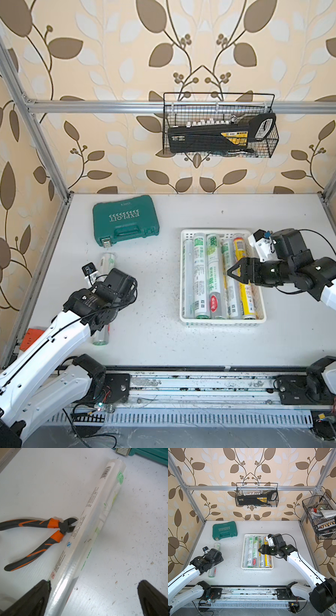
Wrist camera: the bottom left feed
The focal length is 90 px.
**Question:** Is the gripper's aim off the diagonal cutting pliers near (57,536) by no more than 4 cm?
**Answer:** No

**Question:** Would moving the gripper 20 cm in its pointing direction leave it still before the diagonal cutting pliers near (57,536)?
**Answer:** No

